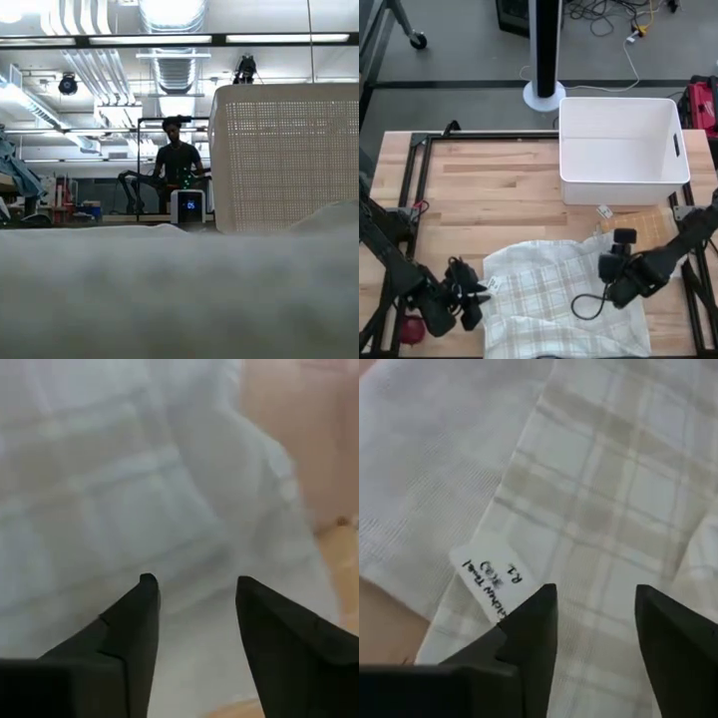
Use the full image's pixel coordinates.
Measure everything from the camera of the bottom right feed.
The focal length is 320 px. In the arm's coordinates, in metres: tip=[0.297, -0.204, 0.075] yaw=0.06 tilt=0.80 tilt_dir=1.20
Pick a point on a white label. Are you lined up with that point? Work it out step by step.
White label: pixel (492, 578)
Going straight down, the gripper lands at: (532, 622)
Offset right in the picture ≈ -0.023 m
Offset up in the picture ≈ 0.022 m
Picture right, in the arm's axes = (cos(yaw), sin(yaw)) = (cos(0.06), sin(0.06)) = (0.998, 0.060)
Picture up, in the arm's axes = (-sin(yaw), cos(yaw)) = (-0.060, 0.998)
Move = offset right × picture right + offset up × picture up = -0.023 × (0.998, 0.060) + 0.022 × (-0.060, 0.998) = (-0.024, 0.021) m
New position = tip + move = (0.297, -0.204) + (-0.024, 0.021) = (0.273, -0.183) m
Distance to move = √((-0.024)² + 0.021²) = 0.032 m
Lined up (within 0.02 m)? 0.032 ≥ 0.02, so no
